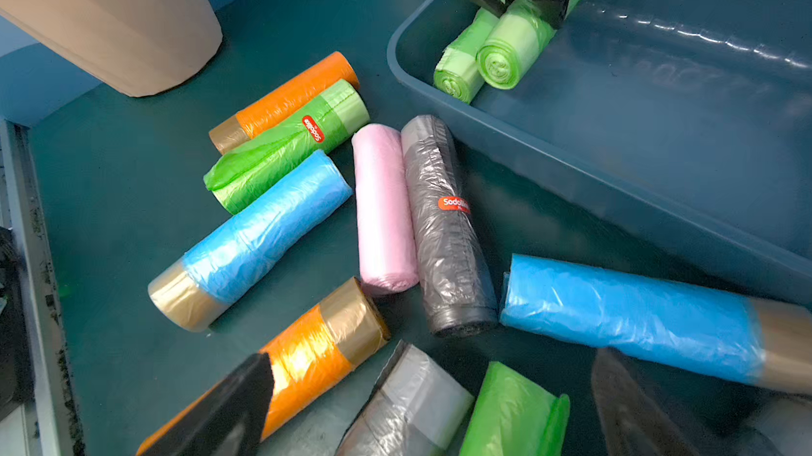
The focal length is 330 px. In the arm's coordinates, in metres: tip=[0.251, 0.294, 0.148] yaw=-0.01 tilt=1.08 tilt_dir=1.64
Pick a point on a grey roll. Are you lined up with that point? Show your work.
Grey roll: pixel (401, 427)
Where the gripper would land, going straight down: (455, 408)
Gap right in the image ~ -0.028 m
Gap up in the image ~ -0.008 m
Image right, in the arm's axes = (cos(yaw), sin(yaw)) = (cos(-0.01), sin(-0.01)) = (1.000, -0.010)
Image up, in the arm's axes = (-sin(yaw), cos(yaw)) = (0.010, 1.000)
Move = gap right * image right + gap up * image up = -0.028 * (1.000, -0.010) + (-0.008) * (0.010, 1.000) = (-0.028, -0.008) m
Goal = tip + move = (0.251, 0.294) + (-0.028, -0.008) = (0.223, 0.286) m
Length of the move = sqrt((-0.028)**2 + (-0.008)**2) = 0.029 m
Lined up (within 0.02 m)? 0.029 >= 0.02, so no
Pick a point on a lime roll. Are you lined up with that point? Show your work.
Lime roll: pixel (508, 427)
Where the gripper would land, going straight down: (455, 408)
Gap right in the image ~ 0.026 m
Gap up in the image ~ -0.008 m
Image right, in the arm's axes = (cos(yaw), sin(yaw)) = (cos(-0.01), sin(-0.01)) = (1.000, -0.010)
Image up, in the arm's axes = (-sin(yaw), cos(yaw)) = (0.010, 1.000)
Move = gap right * image right + gap up * image up = 0.026 * (1.000, -0.010) + (-0.008) * (0.010, 1.000) = (0.026, -0.008) m
Goal = tip + move = (0.251, 0.294) + (0.026, -0.008) = (0.277, 0.286) m
Length of the move = sqrt(0.026**2 + (-0.008)**2) = 0.027 m
Lined up (within 0.02 m)? 0.027 >= 0.02, so no
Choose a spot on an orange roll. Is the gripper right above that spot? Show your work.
Orange roll: pixel (315, 353)
Where the gripper would land, going straight down: (455, 408)
Gap right in the image ~ -0.083 m
Gap up in the image ~ 0.027 m
Image right, in the arm's axes = (cos(yaw), sin(yaw)) = (cos(-0.01), sin(-0.01)) = (1.000, -0.010)
Image up, in the arm's axes = (-sin(yaw), cos(yaw)) = (0.010, 1.000)
Move = gap right * image right + gap up * image up = -0.083 * (1.000, -0.010) + 0.027 * (0.010, 1.000) = (-0.083, 0.028) m
Goal = tip + move = (0.251, 0.294) + (-0.083, 0.028) = (0.168, 0.322) m
Length of the move = sqrt((-0.083)**2 + 0.028**2) = 0.088 m
Lined up (within 0.02 m)? 0.088 >= 0.02, so no
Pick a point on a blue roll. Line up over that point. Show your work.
Blue roll: pixel (634, 316)
Where the gripper would land, going straight down: (455, 408)
Gap right in the image ~ 0.100 m
Gap up in the image ~ 0.039 m
Image right, in the arm's axes = (cos(yaw), sin(yaw)) = (cos(-0.01), sin(-0.01)) = (1.000, -0.010)
Image up, in the arm's axes = (-sin(yaw), cos(yaw)) = (0.010, 1.000)
Move = gap right * image right + gap up * image up = 0.100 * (1.000, -0.010) + 0.039 * (0.010, 1.000) = (0.100, 0.038) m
Goal = tip + move = (0.251, 0.294) + (0.100, 0.038) = (0.351, 0.332) m
Length of the move = sqrt(0.100**2 + 0.038**2) = 0.107 m
Already lined up (within 0.02 m)? 0.107 >= 0.02, so no
